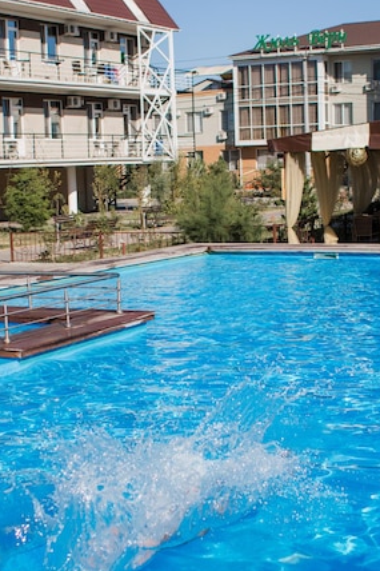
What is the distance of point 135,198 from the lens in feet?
149

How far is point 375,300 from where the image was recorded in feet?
58.6

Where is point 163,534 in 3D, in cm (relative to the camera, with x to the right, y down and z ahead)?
(-22, 201, 723)

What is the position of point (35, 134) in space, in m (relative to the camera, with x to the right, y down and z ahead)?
(-6.70, -6.54, 39.51)

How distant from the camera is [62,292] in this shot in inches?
756

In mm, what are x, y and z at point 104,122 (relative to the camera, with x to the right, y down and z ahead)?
(-4148, -7930, 44382)

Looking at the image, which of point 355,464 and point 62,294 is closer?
point 355,464

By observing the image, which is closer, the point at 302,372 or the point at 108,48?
the point at 302,372

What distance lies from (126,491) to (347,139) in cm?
1675

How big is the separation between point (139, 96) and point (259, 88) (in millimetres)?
19902

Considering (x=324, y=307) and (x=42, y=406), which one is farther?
(x=324, y=307)

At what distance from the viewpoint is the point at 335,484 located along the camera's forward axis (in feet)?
27.1

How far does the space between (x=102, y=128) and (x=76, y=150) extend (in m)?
2.74

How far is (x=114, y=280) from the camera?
20.9 meters

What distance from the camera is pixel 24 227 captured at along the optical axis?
31307 mm

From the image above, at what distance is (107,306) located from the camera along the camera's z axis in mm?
18029

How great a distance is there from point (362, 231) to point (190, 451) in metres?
17.8

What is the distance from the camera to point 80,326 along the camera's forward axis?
15.0 metres

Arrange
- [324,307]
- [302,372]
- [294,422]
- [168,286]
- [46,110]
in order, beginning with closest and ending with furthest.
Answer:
1. [294,422]
2. [302,372]
3. [324,307]
4. [168,286]
5. [46,110]

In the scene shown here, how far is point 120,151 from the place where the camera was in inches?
1724

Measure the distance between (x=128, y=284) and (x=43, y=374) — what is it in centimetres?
843

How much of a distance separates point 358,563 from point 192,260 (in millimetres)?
18274

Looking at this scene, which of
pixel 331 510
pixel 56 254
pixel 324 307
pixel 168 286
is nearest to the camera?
pixel 331 510
